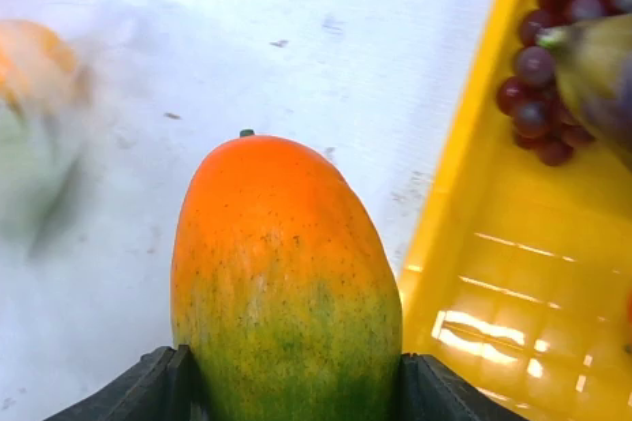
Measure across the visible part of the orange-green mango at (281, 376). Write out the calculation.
Actual span ≈ 4.4 cm
Opposite edges: (200, 379), (396, 372)
Apparent span = sqrt((396 - 200)^2 + (379 - 372)^2) = 196 px
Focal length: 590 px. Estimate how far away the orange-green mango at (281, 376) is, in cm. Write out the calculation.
Distance from the camera = focal length * actual span / apparent span = 590 * 4.4 / 196 = 13.2 cm
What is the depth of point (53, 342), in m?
0.420
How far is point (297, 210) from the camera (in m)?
0.131
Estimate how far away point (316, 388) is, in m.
0.126
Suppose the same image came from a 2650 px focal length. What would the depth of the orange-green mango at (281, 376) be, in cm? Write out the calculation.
Distance from the camera = focal length * actual span / apparent span = 2650 * 4.4 / 196 = 59.5 cm
